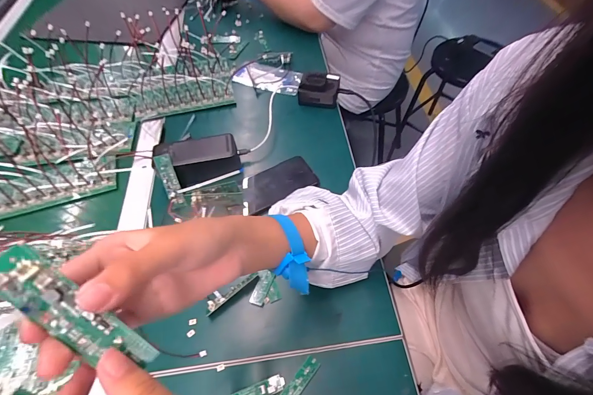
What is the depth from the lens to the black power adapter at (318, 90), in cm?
61.4
